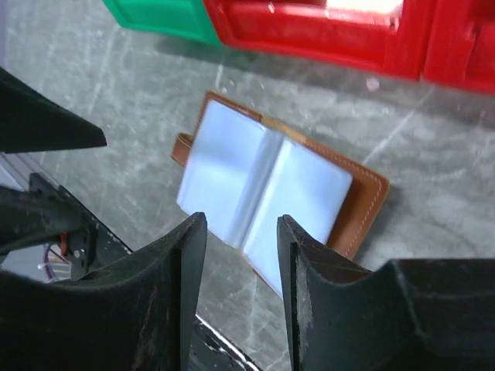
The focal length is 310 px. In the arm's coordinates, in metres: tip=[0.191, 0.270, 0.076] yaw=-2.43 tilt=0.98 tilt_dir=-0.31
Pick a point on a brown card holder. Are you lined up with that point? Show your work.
Brown card holder: at (370, 187)
Where the gripper would land, going straight down: (297, 205)
Gap right in the picture ≈ 0.043 m
Gap up in the picture ≈ 0.015 m
Picture right, in the arm's axes = (cos(yaw), sin(yaw)) = (cos(-2.43), sin(-2.43)) = (-0.757, -0.653)
Picture up, in the arm's axes = (-sin(yaw), cos(yaw)) = (0.653, -0.757)
Move = gap right × picture right + gap up × picture up = 0.043 × (-0.757, -0.653) + 0.015 × (0.653, -0.757) = (-0.023, -0.039) m
Goal = tip + move = (0.191, 0.270) + (-0.023, -0.039) = (0.168, 0.231) m
Distance to move = √((-0.023)² + (-0.039)²) = 0.045 m
Lined up (within 0.02 m)? 0.045 ≥ 0.02, so no
